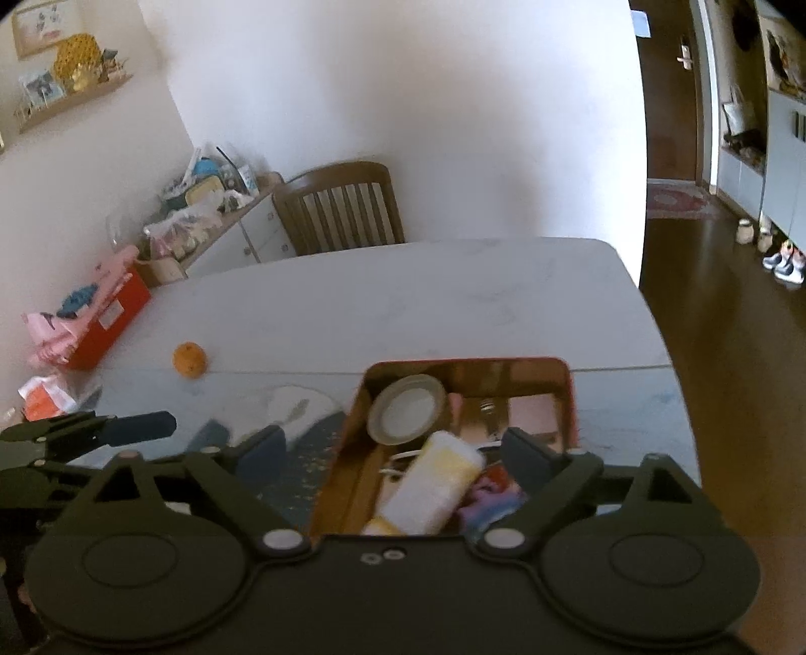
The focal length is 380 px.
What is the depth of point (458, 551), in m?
0.055
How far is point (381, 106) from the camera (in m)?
1.008
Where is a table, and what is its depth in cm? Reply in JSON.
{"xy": [403, 291], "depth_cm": 52.9}
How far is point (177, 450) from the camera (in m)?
0.416
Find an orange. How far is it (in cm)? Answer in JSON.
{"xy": [189, 359], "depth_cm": 49.8}
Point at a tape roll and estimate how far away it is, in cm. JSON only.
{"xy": [408, 409], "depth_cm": 32.5}
